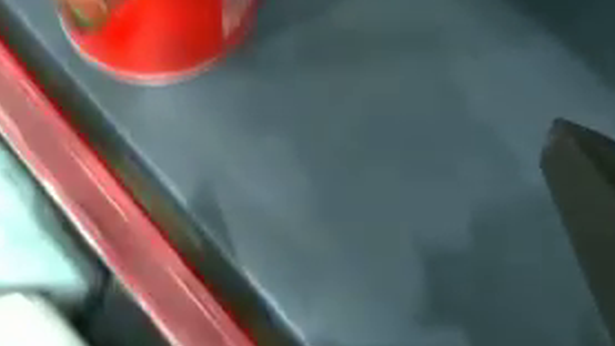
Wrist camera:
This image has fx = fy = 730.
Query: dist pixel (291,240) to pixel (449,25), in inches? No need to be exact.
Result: The straight-line distance between pixel (291,240) and pixel (449,25) is 3 in.
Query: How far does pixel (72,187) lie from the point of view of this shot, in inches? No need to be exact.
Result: The range from the camera to pixel (72,187) is 9 in.
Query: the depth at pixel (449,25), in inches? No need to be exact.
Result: The camera is separated from pixel (449,25) by 9 in.
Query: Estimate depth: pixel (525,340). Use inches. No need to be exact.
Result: The depth of pixel (525,340) is 8 in.
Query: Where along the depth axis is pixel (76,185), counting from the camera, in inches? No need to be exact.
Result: Pixel (76,185) appears at a camera distance of 9 in.
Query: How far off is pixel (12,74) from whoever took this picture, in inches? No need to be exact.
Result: The depth at pixel (12,74) is 9 in.
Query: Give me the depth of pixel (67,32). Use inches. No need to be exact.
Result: Pixel (67,32) appears at a camera distance of 9 in.
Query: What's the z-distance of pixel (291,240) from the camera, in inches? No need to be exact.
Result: The range from the camera to pixel (291,240) is 9 in.
